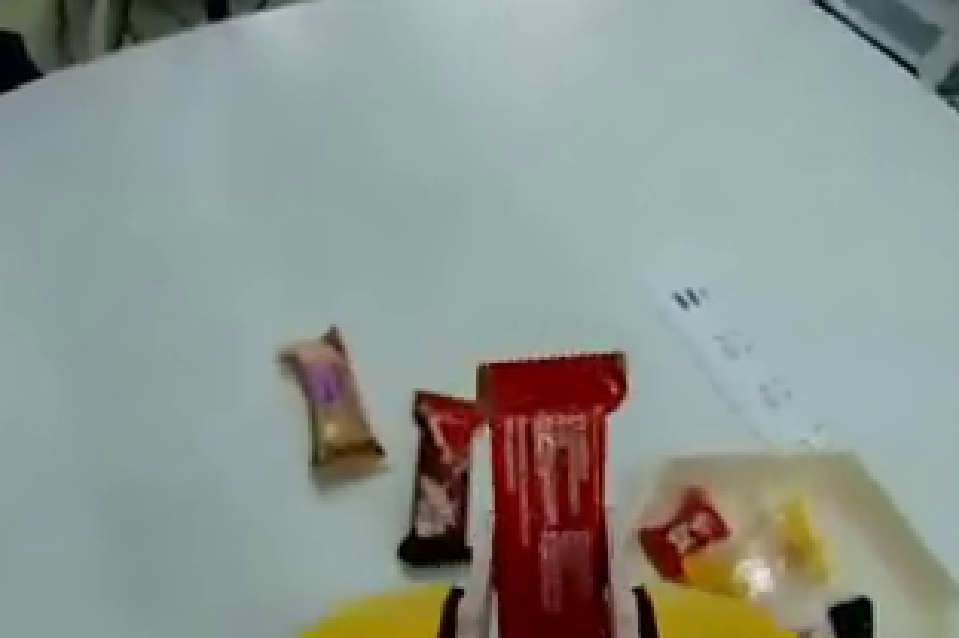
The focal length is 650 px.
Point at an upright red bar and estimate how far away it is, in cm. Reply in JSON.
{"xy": [551, 526], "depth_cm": 13.7}
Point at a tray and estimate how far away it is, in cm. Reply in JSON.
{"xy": [905, 587], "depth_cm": 28.8}
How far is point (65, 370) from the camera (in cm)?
29.9
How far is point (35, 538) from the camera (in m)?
0.235
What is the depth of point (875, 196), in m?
0.539
